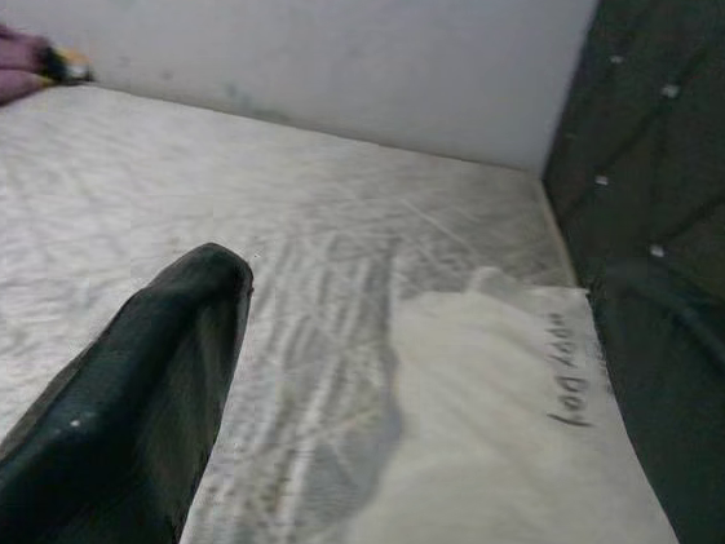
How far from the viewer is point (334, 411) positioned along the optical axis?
0.633 metres

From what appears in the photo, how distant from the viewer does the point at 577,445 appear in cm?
40.9

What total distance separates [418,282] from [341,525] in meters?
0.433

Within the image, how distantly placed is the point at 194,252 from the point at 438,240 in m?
0.918

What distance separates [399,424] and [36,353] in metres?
0.451

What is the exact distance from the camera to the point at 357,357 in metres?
0.712

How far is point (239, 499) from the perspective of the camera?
1.730 ft

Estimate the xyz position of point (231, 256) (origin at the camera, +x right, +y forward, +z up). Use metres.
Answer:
(-0.024, 0.099, 0.003)

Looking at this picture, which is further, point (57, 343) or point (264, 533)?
point (57, 343)

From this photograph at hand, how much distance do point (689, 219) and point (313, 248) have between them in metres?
0.564

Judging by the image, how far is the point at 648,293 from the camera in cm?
8.2

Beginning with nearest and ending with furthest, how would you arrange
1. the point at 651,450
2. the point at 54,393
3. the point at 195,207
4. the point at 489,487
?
the point at 54,393 → the point at 651,450 → the point at 489,487 → the point at 195,207

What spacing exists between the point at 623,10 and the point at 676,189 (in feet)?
1.615

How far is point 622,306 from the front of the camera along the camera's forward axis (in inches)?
3.54

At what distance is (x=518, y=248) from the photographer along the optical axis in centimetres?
100.8

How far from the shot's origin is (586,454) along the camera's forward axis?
40.2 centimetres

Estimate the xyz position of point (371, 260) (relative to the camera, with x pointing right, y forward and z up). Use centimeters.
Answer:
(1.5, 91.0, 2.0)

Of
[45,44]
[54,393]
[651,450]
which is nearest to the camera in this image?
[54,393]

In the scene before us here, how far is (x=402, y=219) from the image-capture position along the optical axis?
105.0cm

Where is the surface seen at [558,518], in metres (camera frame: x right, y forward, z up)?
(0.135, 0.364, -0.169)

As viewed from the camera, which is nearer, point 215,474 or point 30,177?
point 215,474

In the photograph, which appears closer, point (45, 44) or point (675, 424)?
point (675, 424)

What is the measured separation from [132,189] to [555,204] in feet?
2.863
